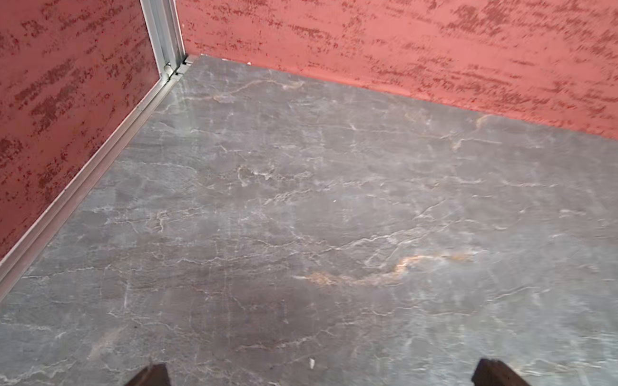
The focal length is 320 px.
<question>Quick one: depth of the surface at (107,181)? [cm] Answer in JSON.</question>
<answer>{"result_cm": 32.4}</answer>
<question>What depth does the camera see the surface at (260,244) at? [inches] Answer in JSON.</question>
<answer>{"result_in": 11.6}</answer>
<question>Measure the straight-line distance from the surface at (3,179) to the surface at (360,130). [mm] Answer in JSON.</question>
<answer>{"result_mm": 366}</answer>
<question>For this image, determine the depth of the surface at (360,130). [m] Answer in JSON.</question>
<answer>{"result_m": 0.412}</answer>
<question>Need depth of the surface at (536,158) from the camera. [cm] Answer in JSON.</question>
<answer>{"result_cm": 41.0}</answer>
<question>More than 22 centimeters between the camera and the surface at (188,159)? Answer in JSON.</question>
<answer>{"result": true}</answer>
